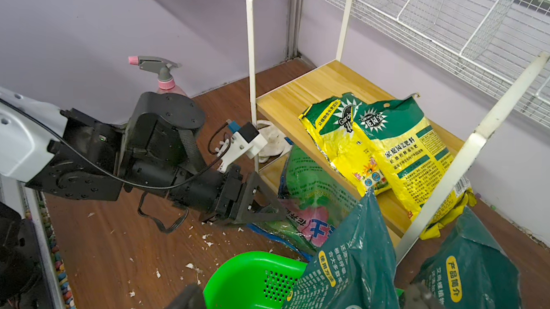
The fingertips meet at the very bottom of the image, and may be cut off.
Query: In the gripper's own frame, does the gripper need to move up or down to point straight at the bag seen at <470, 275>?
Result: down
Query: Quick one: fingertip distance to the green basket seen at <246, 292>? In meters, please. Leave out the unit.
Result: 0.364
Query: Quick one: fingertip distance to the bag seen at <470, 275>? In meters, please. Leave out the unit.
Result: 0.158
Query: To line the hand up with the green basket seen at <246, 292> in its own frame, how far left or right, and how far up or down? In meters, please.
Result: 0.085 to the left, 0.282 down
